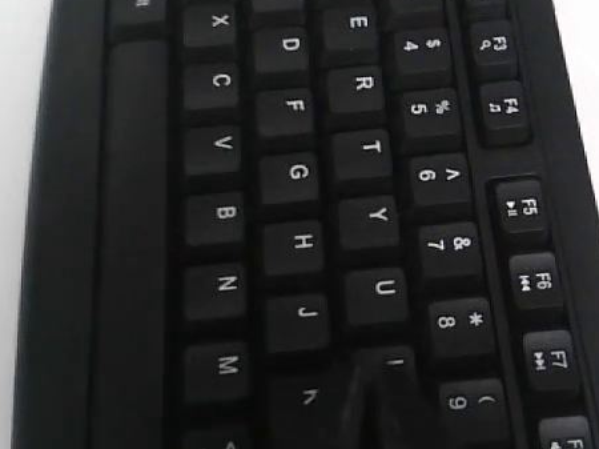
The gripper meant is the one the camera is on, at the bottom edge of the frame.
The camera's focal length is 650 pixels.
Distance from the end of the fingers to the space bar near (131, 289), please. 7.2 centimeters
